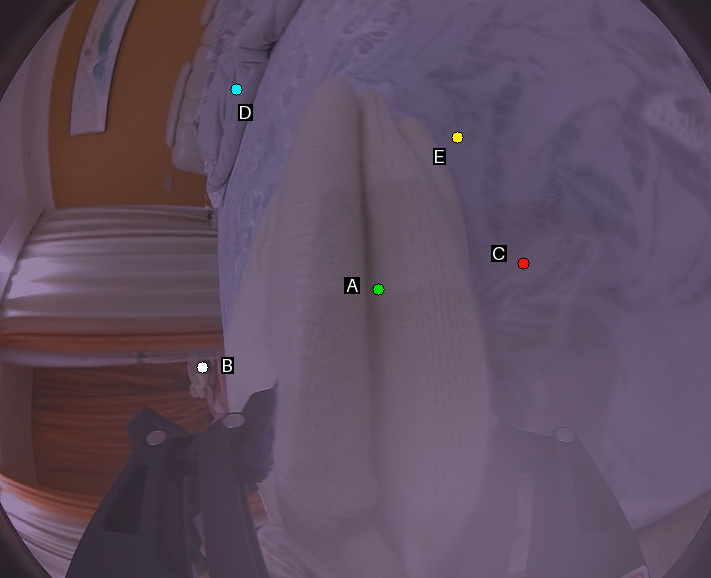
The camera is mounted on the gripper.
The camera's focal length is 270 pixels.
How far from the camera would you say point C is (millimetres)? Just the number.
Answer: 97
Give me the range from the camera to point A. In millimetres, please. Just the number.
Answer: 76
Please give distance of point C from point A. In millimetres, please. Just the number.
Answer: 66
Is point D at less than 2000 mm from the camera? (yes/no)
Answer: Yes.
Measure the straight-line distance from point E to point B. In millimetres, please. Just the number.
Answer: 1860
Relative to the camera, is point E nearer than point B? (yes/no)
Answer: Yes.
